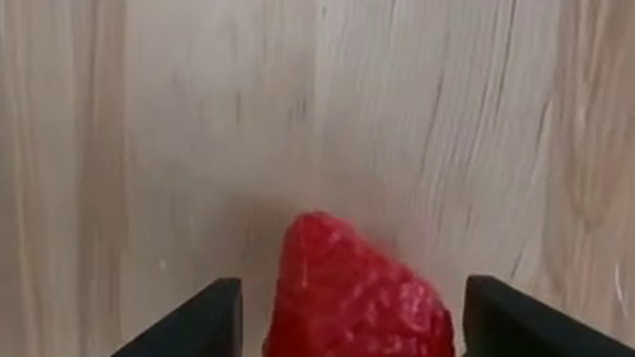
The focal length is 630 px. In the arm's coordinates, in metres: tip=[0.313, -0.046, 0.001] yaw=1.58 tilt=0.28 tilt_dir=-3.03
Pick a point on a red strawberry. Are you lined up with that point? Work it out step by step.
Red strawberry: pixel (360, 336)
Spot straight below the gripper: (361, 303)
Gap right in the picture ≈ -0.002 m
Gap up in the picture ≈ -0.001 m
Picture right, in the arm's axes = (cos(yaw), sin(yaw)) = (cos(1.58), sin(1.58)) = (-0.009, 1.000)
Picture up, in the arm's axes = (-sin(yaw), cos(yaw)) = (-1.000, -0.009)
Move = gap right × picture right + gap up × picture up = -0.002 × (-0.009, 1.000) + (-0.001) × (-1.000, -0.009) = (0.001, -0.002) m
Goal = tip + move = (0.313, -0.046) + (0.001, -0.002) = (0.314, -0.048) m
Distance to move = √(0.001² + (-0.002)²) = 0.002 m
Lined up (within 0.02 m)? 0.002 < 0.02, so yes
